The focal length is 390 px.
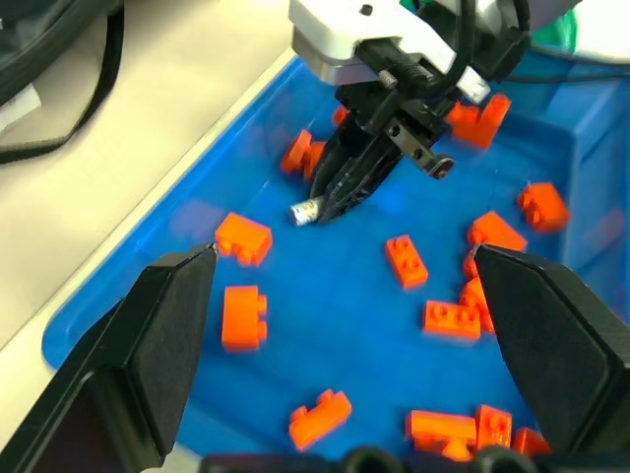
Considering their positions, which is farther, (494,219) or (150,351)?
(494,219)

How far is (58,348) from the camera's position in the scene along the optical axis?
0.152m

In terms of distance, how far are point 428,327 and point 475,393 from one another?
39 millimetres

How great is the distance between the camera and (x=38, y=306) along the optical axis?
217mm

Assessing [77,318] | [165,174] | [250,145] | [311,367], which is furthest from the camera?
[165,174]

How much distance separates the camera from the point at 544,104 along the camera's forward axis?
1.032ft

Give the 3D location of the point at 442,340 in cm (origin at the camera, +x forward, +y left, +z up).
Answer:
(21.3, -7.0, -5.6)

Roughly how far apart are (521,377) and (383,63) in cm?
13.2

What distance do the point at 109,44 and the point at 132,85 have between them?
0.056 m

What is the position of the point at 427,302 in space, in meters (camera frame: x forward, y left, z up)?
(0.217, -0.062, -0.036)

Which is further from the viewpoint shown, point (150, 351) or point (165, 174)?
point (165, 174)

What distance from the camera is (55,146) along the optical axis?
266 millimetres

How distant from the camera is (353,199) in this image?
242 millimetres

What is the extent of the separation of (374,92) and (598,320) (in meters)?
0.164

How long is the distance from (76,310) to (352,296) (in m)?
0.138

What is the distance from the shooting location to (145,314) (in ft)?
0.216

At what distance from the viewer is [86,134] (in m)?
0.300

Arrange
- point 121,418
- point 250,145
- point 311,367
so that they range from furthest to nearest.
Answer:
point 250,145 → point 311,367 → point 121,418

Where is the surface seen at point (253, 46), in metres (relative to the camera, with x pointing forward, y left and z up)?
(0.385, 0.061, 0.190)

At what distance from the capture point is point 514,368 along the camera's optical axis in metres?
0.084

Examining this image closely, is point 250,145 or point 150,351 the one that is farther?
point 250,145

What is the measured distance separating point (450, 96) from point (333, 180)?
0.274 feet

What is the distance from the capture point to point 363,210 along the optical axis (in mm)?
262
